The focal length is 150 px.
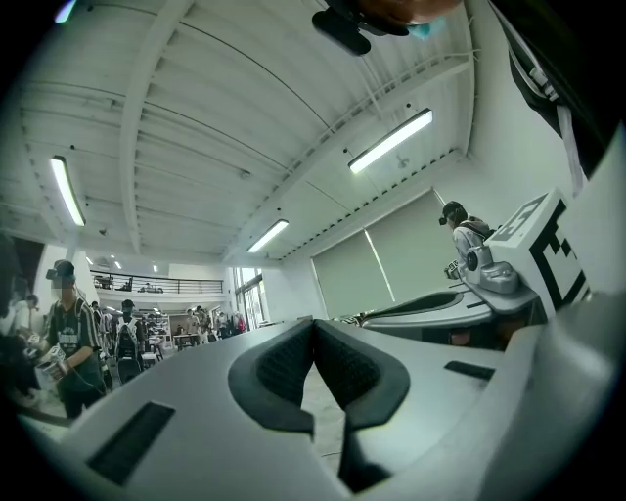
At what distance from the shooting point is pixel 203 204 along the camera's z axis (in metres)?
2.027

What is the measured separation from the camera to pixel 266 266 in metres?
4.797

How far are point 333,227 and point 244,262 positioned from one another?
280.3cm

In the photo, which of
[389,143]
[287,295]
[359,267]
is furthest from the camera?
[287,295]

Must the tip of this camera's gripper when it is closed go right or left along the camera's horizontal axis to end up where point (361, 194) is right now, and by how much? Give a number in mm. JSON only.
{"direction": "right", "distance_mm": 1070}

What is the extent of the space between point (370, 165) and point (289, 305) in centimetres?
469.4

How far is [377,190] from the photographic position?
10.087 ft

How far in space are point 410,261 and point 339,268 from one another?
1837 mm

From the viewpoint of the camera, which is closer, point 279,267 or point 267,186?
point 267,186

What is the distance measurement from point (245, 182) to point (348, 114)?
167.0 cm

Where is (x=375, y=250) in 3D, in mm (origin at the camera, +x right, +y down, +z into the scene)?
(1593, 88, 3584)

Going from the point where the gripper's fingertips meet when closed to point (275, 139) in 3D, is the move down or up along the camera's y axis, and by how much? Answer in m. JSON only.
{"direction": "up", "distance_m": 1.366}

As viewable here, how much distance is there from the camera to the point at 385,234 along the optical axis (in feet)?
11.334

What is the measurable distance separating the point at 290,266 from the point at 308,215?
2.280m

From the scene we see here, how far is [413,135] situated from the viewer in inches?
72.72

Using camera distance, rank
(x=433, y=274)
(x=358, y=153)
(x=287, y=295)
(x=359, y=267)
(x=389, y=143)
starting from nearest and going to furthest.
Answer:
(x=389, y=143), (x=358, y=153), (x=433, y=274), (x=359, y=267), (x=287, y=295)

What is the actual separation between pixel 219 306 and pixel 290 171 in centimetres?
642.2

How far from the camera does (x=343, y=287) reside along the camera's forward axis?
397.9cm

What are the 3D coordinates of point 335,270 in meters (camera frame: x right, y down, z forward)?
(0.675, 0.657, 4.148)

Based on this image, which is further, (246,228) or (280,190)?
(246,228)

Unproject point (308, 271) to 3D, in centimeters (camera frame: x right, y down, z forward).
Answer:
(-11.4, 74.7, 454.5)

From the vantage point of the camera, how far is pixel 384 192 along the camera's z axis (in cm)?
322.7

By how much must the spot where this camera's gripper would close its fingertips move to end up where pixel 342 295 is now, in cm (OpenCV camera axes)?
(84.3, 127.3, 386.0)

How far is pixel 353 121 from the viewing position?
4.874 ft

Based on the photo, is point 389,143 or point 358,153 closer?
point 389,143

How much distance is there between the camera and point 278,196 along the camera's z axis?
227.2cm

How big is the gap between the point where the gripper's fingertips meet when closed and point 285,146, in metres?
2.079
